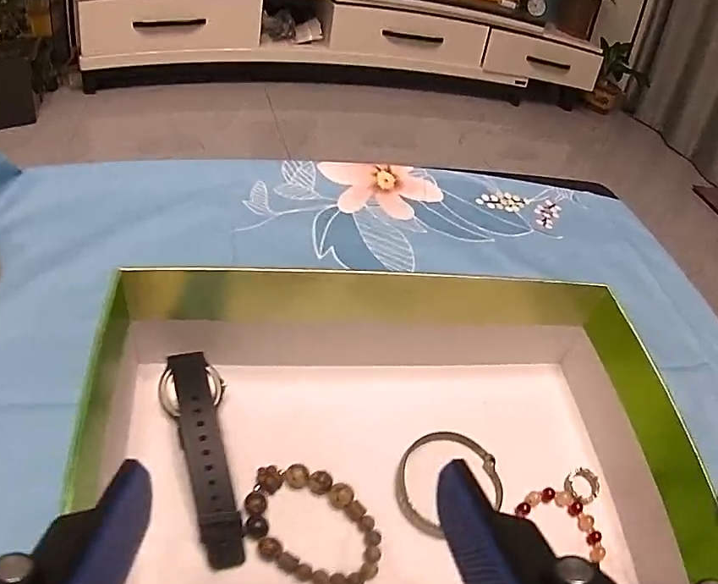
Input: What's the range from the camera to the spot at pixel (644, 181)? I need it in centimeters. Format: JSON
Output: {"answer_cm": 182.2}
Input: Give the depth of the spot at pixel (657, 467) relative to the camera. I need it in centimeters. Format: JSON
Output: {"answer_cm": 23.3}
Input: Depth reading at the spot at pixel (412, 332)? I need it in centimeters. Format: JSON
Output: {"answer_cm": 28.9}
Input: closer to camera: the spot at pixel (139, 11) or the spot at pixel (397, 528)? Format: JSON
Output: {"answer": "spot at pixel (397, 528)"}
Input: Is the spot at pixel (66, 143) less than 200 centimetres from the camera? Format: JSON
Output: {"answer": true}
Input: How far from the camera would you say the spot at pixel (204, 445) is? I need it in centimeters. Format: JSON
Output: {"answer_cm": 21.9}
Input: If you stretched a string from the spot at pixel (139, 11) straight to the spot at pixel (397, 528), how long would it be? I need it in centimeters. Format: JSON
Output: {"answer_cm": 167.0}
